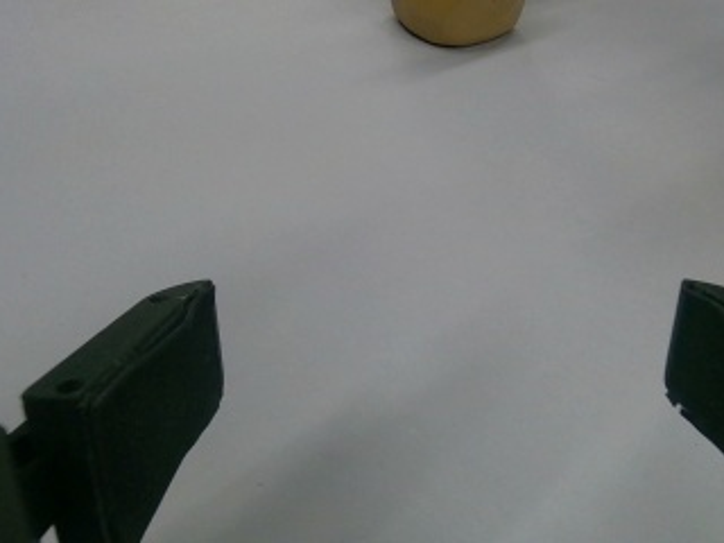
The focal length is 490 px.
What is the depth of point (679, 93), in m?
0.29
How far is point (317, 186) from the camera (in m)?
0.20
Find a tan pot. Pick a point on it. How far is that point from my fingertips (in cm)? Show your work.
Where the fingertips would meet: pixel (434, 299), depth ≈ 11.2 cm
Tan pot: pixel (453, 23), depth ≈ 28.1 cm
Forward = object depth − fingertip depth = 28.1 − 11.2 = 16.9 cm
Right of the fingertips ≈ 2.8 cm
Down from the fingertips ≈ -14.9 cm
Straight-line distance = √(forward² + right² + down²) = √(16.9² + 2.8² + (-14.9)²) = 22.7 cm
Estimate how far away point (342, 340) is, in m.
0.16
